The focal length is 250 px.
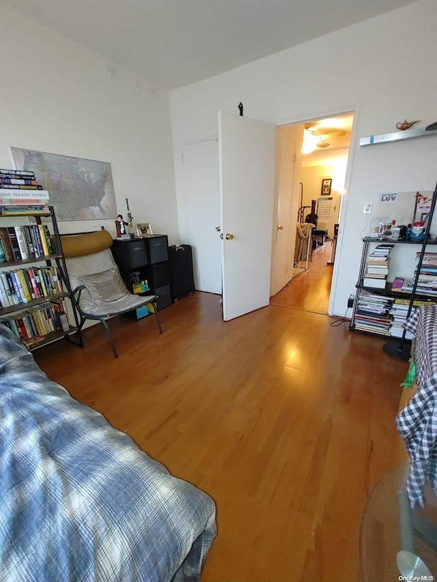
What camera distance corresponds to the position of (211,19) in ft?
6.70

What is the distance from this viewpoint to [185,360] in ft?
6.92

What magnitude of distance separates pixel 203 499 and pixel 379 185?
271 cm

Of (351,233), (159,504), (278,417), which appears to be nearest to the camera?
(159,504)

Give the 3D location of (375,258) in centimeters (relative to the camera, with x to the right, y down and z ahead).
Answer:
(141, -29, 223)

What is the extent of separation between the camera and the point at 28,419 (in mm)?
834

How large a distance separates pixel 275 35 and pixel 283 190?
4.87 feet

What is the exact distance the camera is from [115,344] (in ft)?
7.82

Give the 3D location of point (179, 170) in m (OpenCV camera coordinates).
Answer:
(-0.55, -1.72, 3.53)

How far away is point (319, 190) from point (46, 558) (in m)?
8.91

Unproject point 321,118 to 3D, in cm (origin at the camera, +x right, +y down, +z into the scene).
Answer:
(102, -171, 245)

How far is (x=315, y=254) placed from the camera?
666 cm

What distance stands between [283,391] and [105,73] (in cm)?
343

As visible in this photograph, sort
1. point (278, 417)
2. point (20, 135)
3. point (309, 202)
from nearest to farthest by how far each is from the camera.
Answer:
point (278, 417) < point (20, 135) < point (309, 202)

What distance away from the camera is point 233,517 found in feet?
3.40

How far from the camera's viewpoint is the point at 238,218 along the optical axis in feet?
8.56

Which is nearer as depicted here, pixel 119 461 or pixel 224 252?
pixel 119 461

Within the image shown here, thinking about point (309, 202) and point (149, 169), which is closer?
point (149, 169)

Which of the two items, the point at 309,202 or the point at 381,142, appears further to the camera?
the point at 309,202

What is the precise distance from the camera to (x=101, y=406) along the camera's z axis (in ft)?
5.38

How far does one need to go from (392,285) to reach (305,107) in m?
1.93

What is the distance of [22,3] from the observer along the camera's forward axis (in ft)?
6.03

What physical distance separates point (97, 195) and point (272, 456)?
9.14 feet
